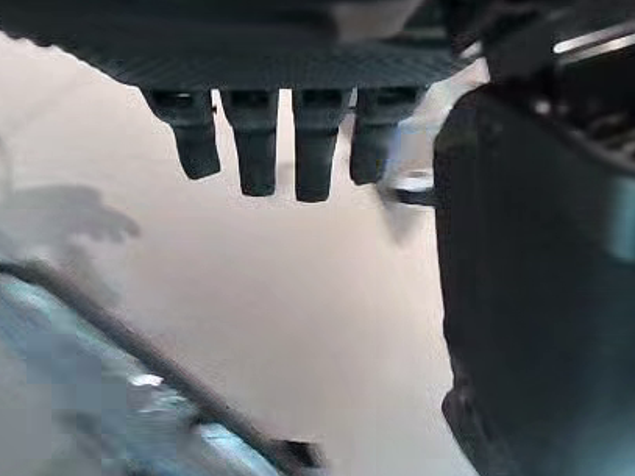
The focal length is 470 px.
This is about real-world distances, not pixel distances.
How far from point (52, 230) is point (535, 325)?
0.548 meters

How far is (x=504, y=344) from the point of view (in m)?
0.055

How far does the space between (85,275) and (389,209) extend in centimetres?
52.7

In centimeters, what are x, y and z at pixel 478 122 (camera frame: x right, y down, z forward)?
(1.7, -1.2, 5.2)

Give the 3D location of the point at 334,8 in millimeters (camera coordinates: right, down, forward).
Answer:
(2, -25, 53)

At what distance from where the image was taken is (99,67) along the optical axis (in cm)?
6.8

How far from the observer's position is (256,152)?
0.158 meters

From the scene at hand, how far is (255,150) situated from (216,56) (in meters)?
0.092

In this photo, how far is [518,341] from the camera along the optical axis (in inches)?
2.10

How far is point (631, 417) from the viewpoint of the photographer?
48mm

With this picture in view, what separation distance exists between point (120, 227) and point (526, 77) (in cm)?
56.0

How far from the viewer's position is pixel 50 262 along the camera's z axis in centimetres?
50.5

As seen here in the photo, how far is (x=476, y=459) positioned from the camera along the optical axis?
79 millimetres

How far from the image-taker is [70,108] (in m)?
0.497

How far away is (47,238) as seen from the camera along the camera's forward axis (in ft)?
1.637

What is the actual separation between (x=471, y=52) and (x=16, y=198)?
53.3 cm

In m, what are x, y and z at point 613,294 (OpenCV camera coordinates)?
(0.026, 0.005, 0.043)
